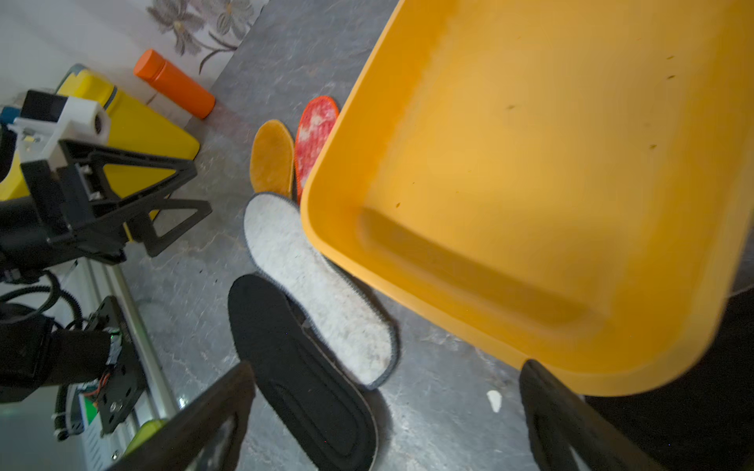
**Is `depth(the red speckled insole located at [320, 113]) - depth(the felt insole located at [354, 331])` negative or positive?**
positive

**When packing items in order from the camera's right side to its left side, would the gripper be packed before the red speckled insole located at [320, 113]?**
yes

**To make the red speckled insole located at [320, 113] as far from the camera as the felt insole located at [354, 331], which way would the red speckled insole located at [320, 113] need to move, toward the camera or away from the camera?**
toward the camera

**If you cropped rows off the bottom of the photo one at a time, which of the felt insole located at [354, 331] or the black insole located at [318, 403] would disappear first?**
the black insole

